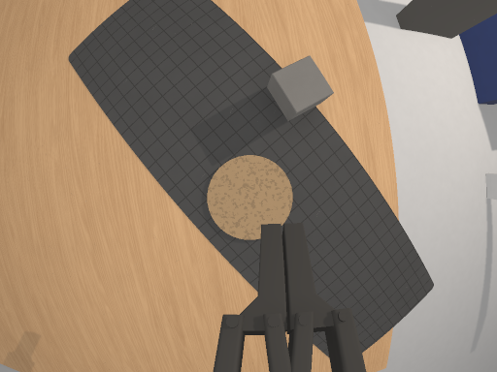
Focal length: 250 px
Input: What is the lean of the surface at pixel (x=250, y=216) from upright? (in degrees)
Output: roughly 90°
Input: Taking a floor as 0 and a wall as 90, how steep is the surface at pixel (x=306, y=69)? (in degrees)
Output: roughly 0°
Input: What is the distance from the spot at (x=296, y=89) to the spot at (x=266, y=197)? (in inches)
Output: roughly 5 in
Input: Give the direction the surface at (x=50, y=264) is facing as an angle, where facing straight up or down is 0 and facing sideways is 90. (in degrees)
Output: roughly 0°
